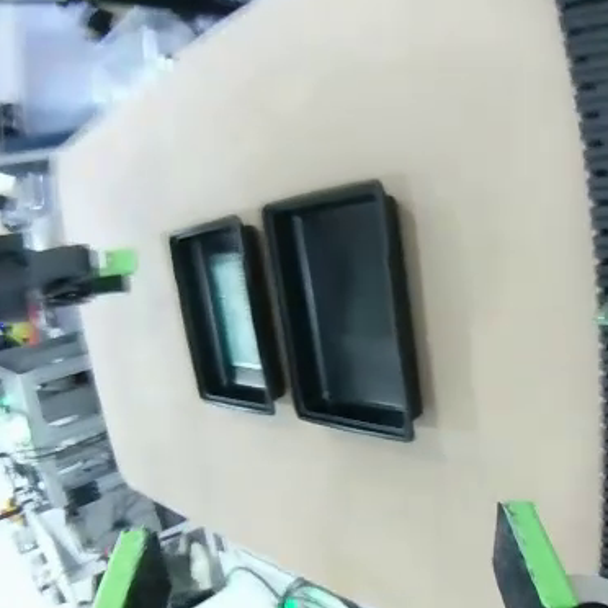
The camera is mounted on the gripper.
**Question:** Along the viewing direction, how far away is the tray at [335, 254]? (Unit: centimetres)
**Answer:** I'd say 47 cm.

